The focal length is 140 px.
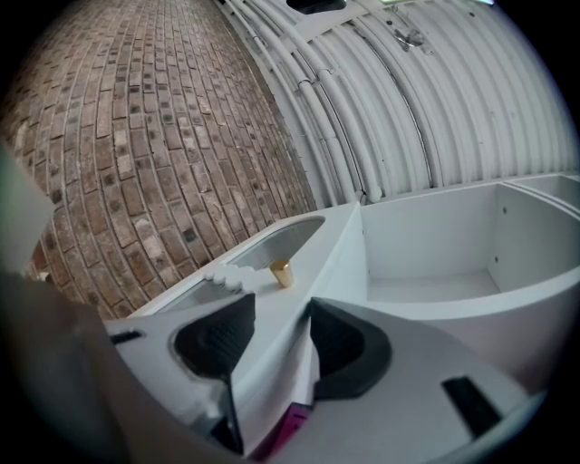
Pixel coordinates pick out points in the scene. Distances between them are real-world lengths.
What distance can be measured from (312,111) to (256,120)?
16.07 inches

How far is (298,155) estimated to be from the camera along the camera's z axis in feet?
3.222

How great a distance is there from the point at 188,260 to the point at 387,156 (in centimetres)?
148.8

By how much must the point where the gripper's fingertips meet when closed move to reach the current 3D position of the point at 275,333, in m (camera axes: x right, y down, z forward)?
(0.001, 0.026, -0.015)

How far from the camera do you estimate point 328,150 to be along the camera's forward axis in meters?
0.831

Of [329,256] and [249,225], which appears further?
[249,225]

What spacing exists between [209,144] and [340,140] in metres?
1.095

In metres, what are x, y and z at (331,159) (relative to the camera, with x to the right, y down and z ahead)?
(0.328, -0.494, 0.858)

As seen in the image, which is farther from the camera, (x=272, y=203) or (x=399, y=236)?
(x=272, y=203)

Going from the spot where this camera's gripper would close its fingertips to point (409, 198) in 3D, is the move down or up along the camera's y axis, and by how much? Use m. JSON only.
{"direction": "up", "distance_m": 0.131}

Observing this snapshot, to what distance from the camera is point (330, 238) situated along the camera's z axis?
0.581ft

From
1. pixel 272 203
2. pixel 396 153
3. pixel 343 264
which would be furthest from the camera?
pixel 396 153

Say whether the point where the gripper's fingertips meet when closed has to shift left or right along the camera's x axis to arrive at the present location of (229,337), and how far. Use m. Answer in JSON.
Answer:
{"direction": "left", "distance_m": 0.027}

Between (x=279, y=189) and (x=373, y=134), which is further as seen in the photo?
(x=373, y=134)

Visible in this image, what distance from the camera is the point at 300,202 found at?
89.9cm

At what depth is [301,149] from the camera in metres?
0.987

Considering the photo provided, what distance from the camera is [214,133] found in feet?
1.556

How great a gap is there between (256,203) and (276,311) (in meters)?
0.559

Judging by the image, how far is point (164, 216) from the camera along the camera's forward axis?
0.334 metres

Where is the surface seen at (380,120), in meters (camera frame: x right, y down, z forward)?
(0.801, -0.918, 0.814)

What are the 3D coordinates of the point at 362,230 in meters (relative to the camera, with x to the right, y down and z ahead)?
(0.207, -0.001, 0.329)

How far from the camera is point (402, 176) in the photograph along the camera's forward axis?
91.6 centimetres

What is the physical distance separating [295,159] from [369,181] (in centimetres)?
53.6

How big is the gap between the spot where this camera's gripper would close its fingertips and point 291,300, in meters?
0.018

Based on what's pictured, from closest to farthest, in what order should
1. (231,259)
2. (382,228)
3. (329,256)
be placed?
(329,256), (231,259), (382,228)

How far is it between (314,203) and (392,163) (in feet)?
2.599

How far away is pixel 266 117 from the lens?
74.9 centimetres
